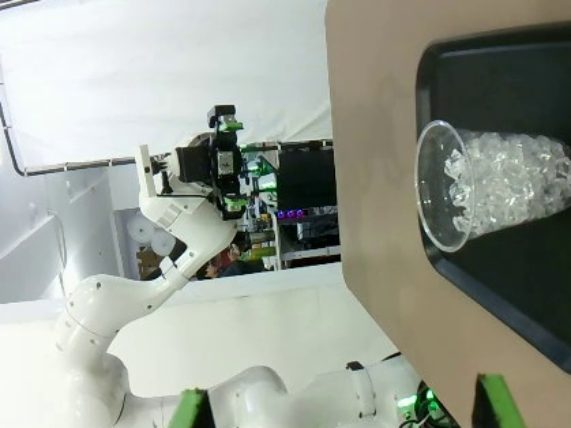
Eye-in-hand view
| the point at [60, 126] depth beyond the point at [368, 201] (m) | 1.4 |
| sensor-to-point at [23, 409] distance (m) | 1.1 |
| the point at [23, 409] → the point at [117, 0] length (m) | 1.7 |
| range the point at [119, 33] to the point at [169, 70] (m) | 0.3 |
| lens-to-point at [117, 0] distance (m) | 2.0 |
